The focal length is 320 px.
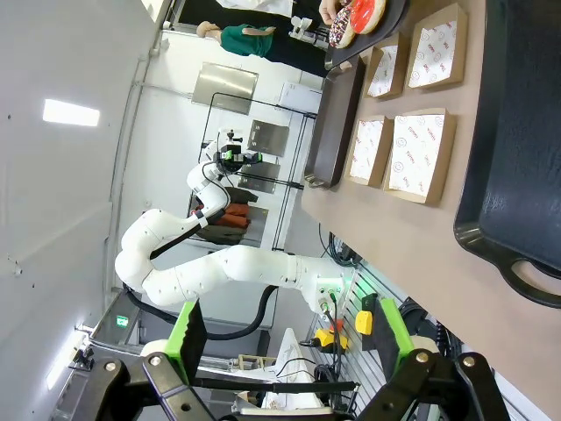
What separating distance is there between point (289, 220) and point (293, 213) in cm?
12.2

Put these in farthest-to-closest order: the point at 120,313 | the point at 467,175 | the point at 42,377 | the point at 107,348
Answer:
the point at 120,313 > the point at 107,348 > the point at 42,377 > the point at 467,175

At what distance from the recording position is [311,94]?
423.7 cm

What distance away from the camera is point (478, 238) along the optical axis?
329 mm

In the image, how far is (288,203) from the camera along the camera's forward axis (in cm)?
457.3

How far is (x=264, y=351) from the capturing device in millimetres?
4634

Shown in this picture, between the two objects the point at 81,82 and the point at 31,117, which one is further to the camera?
the point at 81,82

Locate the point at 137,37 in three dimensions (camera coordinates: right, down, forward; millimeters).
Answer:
(-1790, -2238, 3203)

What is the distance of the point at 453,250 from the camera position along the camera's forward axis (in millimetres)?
386

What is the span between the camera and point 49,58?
1.698m

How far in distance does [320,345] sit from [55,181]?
2607 mm

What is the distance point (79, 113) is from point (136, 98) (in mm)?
1439

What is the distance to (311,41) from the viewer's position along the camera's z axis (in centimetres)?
292.1

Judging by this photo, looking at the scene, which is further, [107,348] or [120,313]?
[120,313]

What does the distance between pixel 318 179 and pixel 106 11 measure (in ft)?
9.469

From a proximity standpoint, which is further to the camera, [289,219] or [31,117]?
[289,219]

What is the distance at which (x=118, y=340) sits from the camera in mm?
3398

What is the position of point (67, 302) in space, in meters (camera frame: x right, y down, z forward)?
(-2.254, 0.880, 2.722)

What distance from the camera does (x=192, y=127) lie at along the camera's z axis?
4134 mm

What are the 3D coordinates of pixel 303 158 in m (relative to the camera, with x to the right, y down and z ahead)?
(0.313, -0.853, 4.466)

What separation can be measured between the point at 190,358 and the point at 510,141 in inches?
15.20

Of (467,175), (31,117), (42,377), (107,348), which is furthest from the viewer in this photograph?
(107,348)

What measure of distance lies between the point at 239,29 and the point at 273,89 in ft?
5.778
